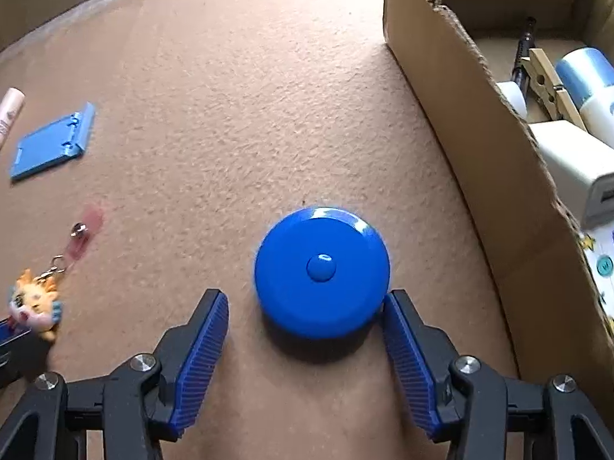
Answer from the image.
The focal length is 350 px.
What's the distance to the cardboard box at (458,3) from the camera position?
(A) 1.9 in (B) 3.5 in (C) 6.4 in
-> C
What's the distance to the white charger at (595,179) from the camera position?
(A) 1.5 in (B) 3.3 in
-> B
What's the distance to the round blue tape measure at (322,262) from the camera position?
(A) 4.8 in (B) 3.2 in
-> A
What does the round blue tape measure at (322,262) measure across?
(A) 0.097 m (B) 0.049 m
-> B
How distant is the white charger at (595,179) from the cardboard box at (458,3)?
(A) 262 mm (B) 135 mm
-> B
